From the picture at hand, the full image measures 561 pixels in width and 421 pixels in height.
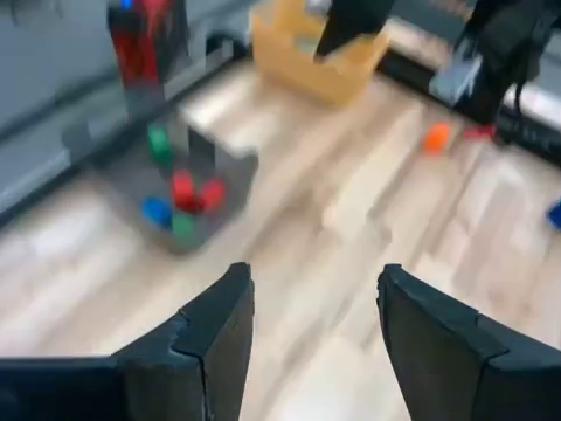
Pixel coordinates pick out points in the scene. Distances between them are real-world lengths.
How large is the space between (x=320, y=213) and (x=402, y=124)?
0.232 meters

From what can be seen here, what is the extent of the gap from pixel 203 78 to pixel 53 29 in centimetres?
196.9

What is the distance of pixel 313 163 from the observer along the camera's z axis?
21.31 inches

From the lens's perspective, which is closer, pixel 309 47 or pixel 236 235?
pixel 236 235

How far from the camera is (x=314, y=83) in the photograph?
588 millimetres

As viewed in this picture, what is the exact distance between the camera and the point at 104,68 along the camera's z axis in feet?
6.240

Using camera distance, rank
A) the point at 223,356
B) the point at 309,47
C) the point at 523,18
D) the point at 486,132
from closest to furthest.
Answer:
the point at 223,356
the point at 523,18
the point at 486,132
the point at 309,47

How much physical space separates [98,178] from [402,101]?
19.24 inches

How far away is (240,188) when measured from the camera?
42.4cm

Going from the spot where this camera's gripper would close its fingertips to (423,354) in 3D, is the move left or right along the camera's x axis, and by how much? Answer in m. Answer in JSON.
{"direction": "right", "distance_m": 0.019}

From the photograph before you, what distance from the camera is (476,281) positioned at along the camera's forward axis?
46.4 cm

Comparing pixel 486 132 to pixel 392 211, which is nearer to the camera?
pixel 392 211

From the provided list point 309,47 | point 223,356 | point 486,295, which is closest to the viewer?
point 223,356

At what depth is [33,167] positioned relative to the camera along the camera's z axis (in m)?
1.518

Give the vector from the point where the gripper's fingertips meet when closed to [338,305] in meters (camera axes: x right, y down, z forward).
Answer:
(0.055, 0.088, 0.318)

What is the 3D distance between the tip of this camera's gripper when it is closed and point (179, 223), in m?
0.335

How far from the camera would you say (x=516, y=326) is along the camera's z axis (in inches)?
17.17

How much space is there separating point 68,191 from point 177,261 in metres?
0.171

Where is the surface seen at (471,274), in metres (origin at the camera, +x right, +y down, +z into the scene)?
(0.238, 0.080, 0.468)

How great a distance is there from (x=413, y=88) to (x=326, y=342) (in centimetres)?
46.7

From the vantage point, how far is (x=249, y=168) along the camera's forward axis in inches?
16.88

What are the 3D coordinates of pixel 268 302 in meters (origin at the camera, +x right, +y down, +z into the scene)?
(-0.014, 0.102, 0.421)

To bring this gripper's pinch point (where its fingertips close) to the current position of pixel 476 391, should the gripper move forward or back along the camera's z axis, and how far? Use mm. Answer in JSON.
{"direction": "back", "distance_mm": 49}

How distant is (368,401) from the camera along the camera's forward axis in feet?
1.229

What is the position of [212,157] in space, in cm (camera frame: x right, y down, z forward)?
(-8.9, -6.9, 49.4)

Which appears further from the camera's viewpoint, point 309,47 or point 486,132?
point 309,47

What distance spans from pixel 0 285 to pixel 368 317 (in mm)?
398
